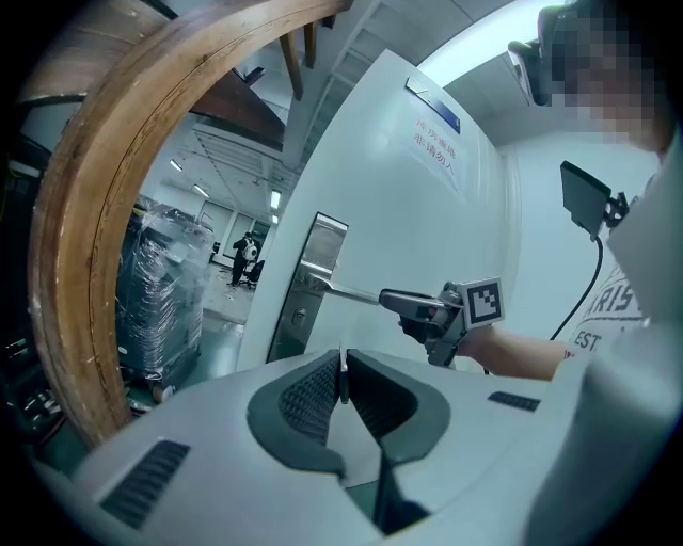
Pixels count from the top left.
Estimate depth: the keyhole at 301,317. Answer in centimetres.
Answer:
30.7 cm.
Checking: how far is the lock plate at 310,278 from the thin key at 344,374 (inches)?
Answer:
8.8 in.
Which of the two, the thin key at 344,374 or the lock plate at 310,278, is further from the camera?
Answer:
The lock plate.
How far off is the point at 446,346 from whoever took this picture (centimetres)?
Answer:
22.4 cm.
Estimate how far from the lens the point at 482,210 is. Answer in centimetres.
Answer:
50.2 cm.
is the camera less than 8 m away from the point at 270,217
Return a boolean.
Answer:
True
